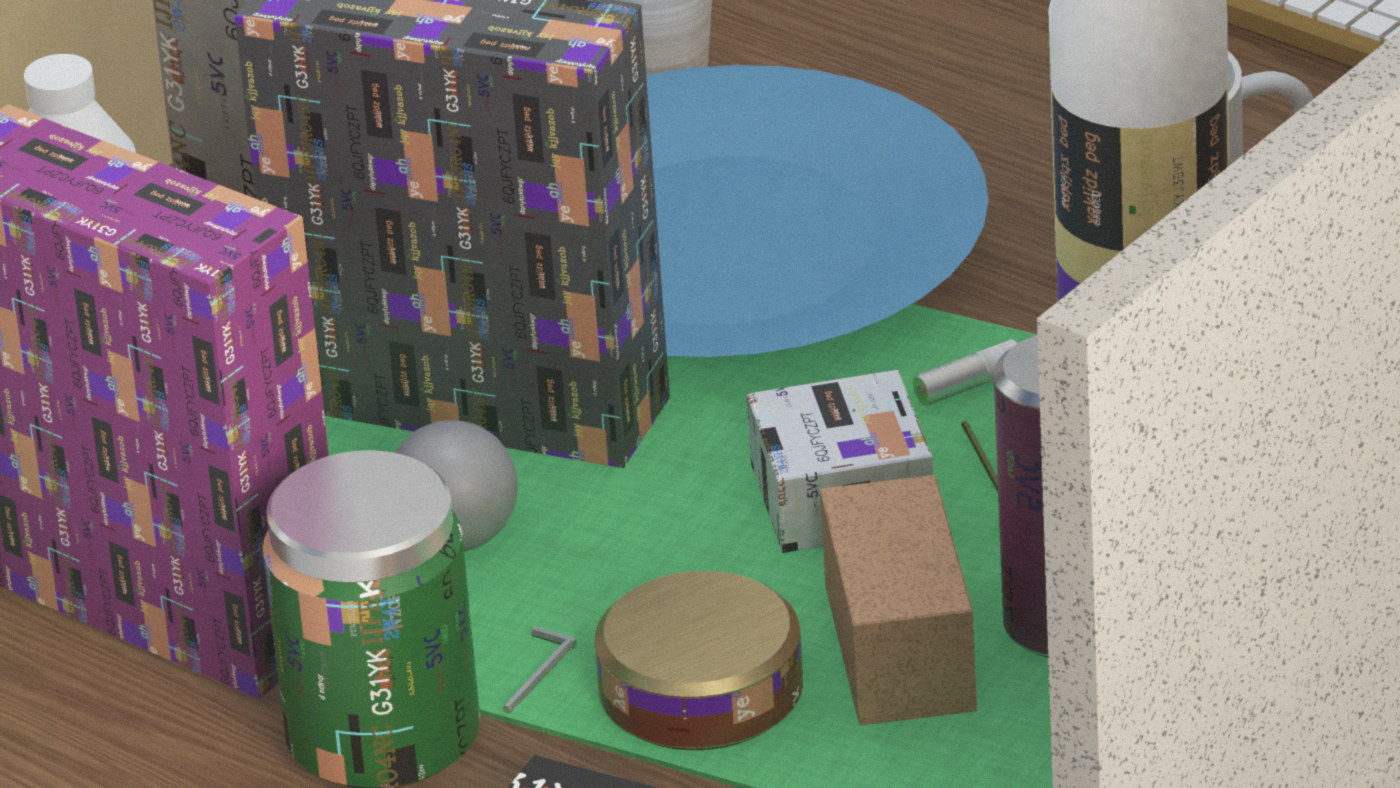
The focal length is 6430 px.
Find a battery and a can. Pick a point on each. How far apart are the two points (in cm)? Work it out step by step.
Battery: at (959, 374), depth ≈ 283.1 cm
Can: at (699, 660), depth ≈ 263.2 cm
Offset across the image ≈ 16.4 cm
Depth offset = 283.1 − 263.2 = 19.9 cm
Total distance = √(offset across the image² + depth offset²) = √(16.4² + 19.9²) = 25.8 cm
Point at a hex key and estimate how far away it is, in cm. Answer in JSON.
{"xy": [545, 668], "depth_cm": 268.6}
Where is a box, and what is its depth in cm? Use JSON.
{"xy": [898, 600], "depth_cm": 262.9}
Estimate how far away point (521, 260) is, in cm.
276.2
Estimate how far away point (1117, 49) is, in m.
2.712
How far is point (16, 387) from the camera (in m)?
2.682
